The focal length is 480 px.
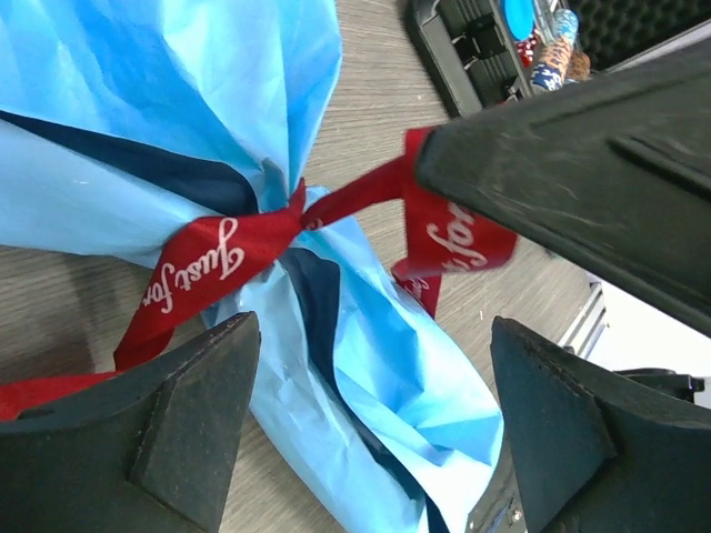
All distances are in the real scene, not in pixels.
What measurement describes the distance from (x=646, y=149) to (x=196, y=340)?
0.361ft

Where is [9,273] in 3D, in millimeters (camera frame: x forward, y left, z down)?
(170, 118, 2)

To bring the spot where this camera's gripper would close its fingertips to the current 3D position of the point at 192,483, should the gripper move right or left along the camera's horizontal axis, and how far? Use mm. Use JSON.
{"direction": "left", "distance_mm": 39}

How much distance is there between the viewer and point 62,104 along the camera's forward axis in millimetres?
124

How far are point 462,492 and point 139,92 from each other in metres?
0.20

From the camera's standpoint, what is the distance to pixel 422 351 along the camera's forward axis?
230mm

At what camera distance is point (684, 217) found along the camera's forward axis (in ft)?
0.29

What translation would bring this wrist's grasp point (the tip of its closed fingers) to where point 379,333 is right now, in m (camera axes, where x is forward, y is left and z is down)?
(0.080, -0.006, 0.013)

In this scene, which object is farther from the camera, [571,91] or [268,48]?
[268,48]

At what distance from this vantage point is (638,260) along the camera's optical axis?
0.307ft

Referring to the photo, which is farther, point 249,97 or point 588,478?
point 249,97

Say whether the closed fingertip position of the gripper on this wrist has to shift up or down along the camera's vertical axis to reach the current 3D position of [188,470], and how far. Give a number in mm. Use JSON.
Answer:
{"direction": "down", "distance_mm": 23}

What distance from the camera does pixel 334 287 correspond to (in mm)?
182

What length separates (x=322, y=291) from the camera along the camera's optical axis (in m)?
0.18

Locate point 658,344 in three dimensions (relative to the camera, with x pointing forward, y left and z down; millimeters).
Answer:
(720, -474, 123)

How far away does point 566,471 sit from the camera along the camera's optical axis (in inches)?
3.52

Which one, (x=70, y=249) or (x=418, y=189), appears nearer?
(x=418, y=189)

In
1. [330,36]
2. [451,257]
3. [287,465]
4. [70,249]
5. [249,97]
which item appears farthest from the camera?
[287,465]

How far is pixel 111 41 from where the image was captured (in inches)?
5.12

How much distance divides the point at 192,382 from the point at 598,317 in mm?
733

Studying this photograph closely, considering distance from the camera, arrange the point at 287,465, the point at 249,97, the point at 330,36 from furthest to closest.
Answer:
the point at 287,465
the point at 330,36
the point at 249,97

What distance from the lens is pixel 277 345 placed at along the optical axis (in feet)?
0.59

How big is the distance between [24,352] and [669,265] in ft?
0.64

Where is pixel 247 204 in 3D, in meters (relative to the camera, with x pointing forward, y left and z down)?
(0.159, 0.035, -0.020)

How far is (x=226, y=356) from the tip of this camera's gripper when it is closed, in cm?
4.7

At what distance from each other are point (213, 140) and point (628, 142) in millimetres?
113

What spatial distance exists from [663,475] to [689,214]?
0.05 metres
